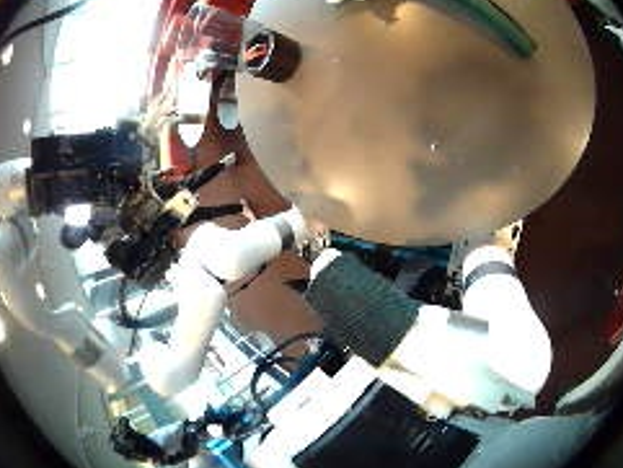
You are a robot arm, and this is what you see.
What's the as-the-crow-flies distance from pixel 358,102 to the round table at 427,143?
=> 154 mm
